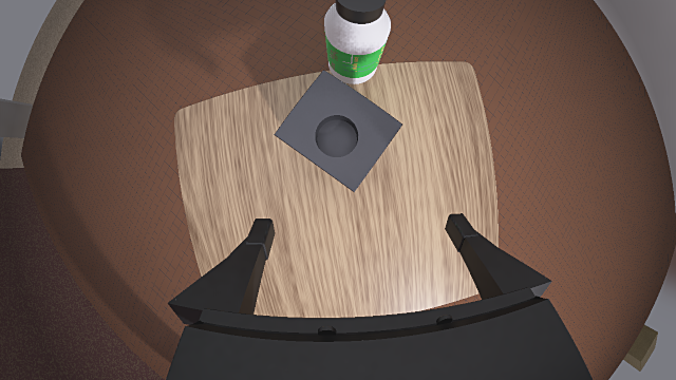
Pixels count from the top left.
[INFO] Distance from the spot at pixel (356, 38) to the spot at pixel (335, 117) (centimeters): 5.4 cm
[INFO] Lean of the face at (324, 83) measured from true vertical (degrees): 90°
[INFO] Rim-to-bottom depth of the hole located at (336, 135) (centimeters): 1.3 cm
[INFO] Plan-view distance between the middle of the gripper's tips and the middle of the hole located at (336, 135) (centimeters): 5.0 cm
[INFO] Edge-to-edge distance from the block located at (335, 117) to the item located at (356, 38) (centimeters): 2.2 cm
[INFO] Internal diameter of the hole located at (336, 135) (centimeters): 2.6 cm
